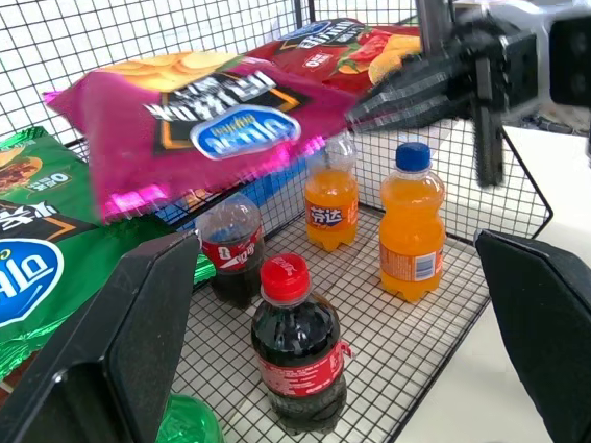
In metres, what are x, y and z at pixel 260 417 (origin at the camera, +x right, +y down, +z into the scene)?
(-0.028, 0.158, 0.328)

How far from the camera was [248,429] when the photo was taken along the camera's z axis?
0.32 metres

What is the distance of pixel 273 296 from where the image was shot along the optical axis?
0.831 feet

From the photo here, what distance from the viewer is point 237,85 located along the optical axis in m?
0.25

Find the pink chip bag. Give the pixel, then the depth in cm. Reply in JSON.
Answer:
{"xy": [196, 128], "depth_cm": 21.1}

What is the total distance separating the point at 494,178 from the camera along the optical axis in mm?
201

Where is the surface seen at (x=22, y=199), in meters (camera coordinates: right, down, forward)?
(-0.150, -0.012, 0.226)

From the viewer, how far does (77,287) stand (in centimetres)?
16.5

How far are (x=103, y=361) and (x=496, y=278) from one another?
0.273 feet

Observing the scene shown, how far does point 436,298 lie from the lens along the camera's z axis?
1.384 ft

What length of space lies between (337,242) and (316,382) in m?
0.22

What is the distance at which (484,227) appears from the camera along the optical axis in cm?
50.2

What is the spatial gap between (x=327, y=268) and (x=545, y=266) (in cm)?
40.2

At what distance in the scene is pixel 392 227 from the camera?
14.66 inches

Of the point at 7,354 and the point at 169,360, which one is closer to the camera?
the point at 169,360

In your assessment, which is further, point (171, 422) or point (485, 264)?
point (171, 422)

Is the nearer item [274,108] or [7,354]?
[7,354]

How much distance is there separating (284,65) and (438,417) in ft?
1.00
